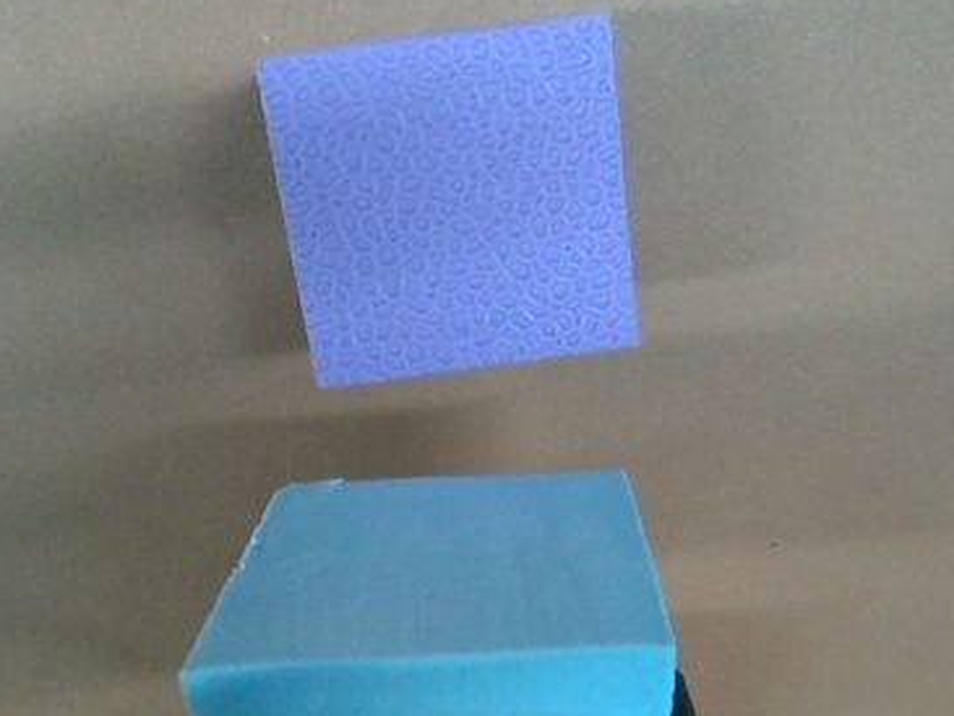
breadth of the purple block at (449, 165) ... 5.9 centimetres
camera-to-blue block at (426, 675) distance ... 12.2 centimetres
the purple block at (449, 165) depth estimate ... 17.4 centimetres
